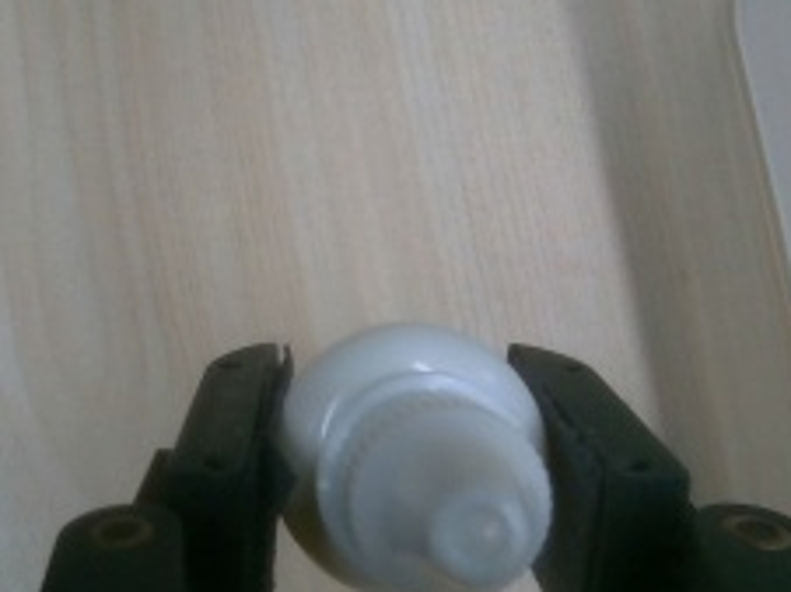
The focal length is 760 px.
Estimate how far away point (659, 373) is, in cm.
16.2
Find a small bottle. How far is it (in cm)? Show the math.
Position in the image: (414, 464)
Opposite edges: (292, 465), (547, 465)
Span in the image = 547 − 292 = 255 px
True span ≈ 2.6 cm
Distance from the camera = focal length × true span ÷ span in the image = 760 × 2.6 ÷ 255 = 7.7 cm
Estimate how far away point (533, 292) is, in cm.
16.2
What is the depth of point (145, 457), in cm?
16.0
